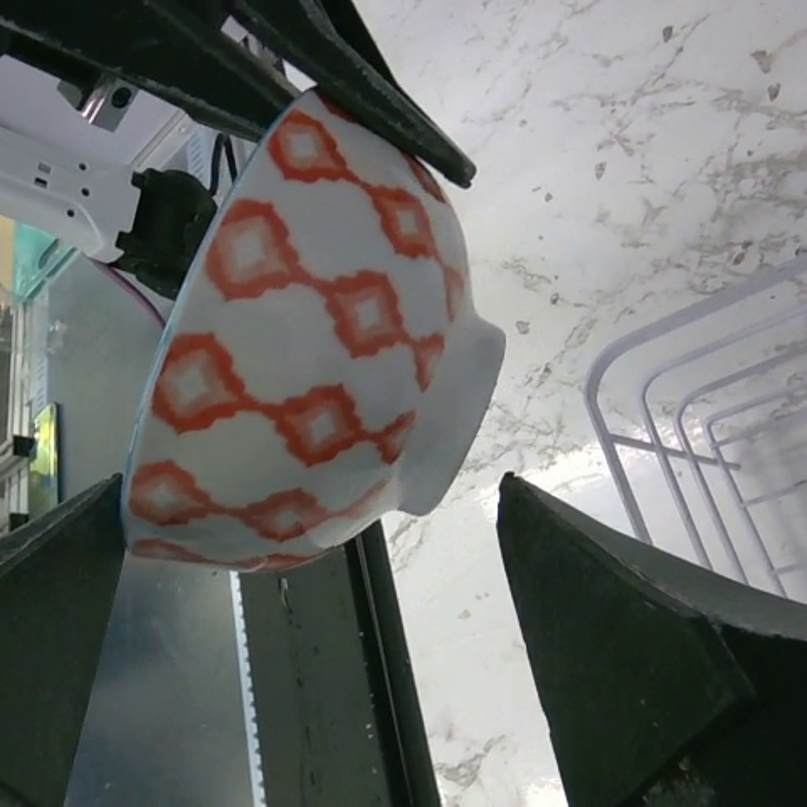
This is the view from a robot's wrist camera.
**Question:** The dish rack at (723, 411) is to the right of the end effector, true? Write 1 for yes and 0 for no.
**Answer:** 1

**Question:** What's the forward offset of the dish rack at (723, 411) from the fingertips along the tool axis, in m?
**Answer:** 0.125 metres.

